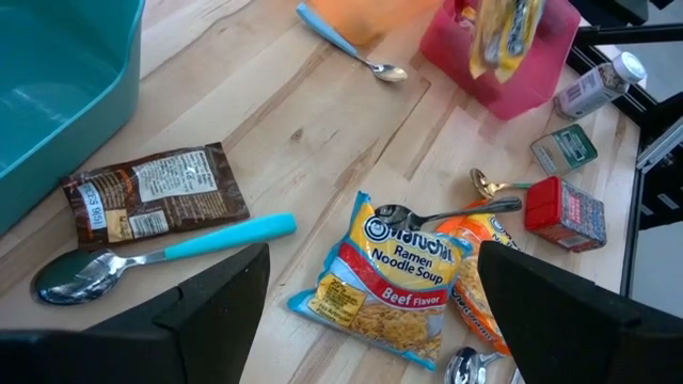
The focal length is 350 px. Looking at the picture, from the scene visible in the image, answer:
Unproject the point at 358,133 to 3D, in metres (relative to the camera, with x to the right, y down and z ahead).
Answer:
(0.015, -0.069, 0.388)

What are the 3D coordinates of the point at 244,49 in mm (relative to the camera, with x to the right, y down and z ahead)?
(-108, -158, 374)

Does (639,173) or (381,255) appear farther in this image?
(639,173)

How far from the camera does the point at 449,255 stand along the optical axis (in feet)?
0.993

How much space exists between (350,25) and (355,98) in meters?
0.111

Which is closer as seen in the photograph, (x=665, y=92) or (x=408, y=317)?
(x=408, y=317)

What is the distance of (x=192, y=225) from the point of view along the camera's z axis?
27.9 cm

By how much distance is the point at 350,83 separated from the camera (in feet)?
1.345

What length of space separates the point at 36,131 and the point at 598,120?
755 mm

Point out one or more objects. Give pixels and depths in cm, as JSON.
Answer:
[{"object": "brown packet", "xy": [155, 192], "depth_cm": 27.3}, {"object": "blue-handled spoon", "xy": [170, 256], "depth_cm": 26.3}]

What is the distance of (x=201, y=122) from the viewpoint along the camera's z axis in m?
0.326

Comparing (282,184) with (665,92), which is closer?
(282,184)

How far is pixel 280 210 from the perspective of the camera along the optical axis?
323 mm

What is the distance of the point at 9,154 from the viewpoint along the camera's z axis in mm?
259

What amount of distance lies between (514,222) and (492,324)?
0.496 ft

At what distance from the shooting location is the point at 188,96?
13.01 inches

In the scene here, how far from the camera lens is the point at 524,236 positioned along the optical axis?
42.2 centimetres

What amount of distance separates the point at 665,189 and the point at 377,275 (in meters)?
0.738
